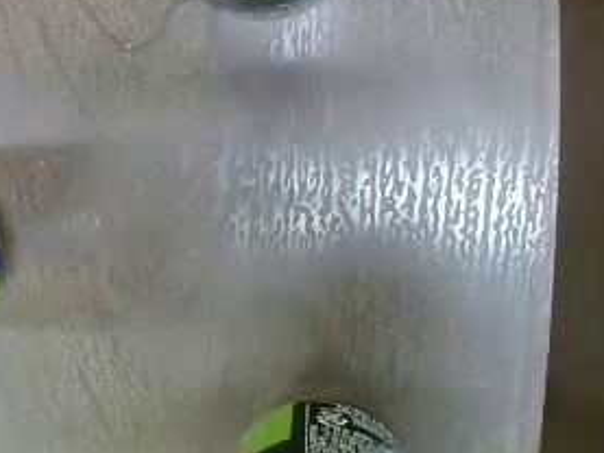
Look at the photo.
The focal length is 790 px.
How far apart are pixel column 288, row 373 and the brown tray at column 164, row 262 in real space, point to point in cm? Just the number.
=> 4.7
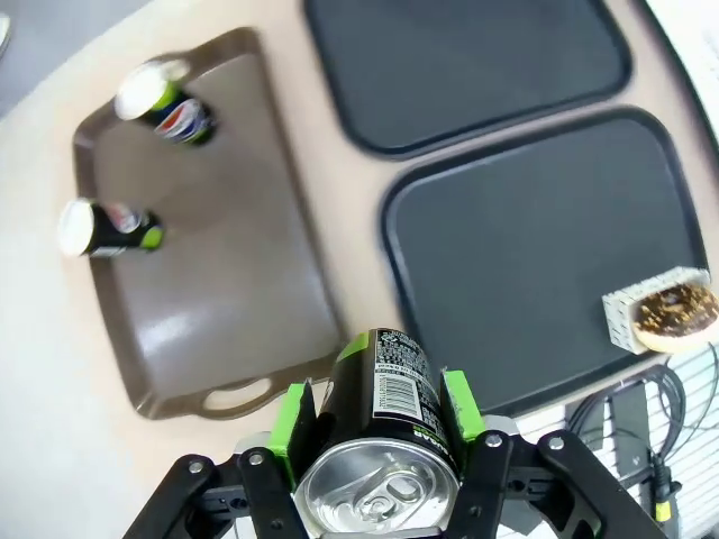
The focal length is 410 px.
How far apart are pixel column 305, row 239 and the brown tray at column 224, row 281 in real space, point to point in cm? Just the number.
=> 10.0
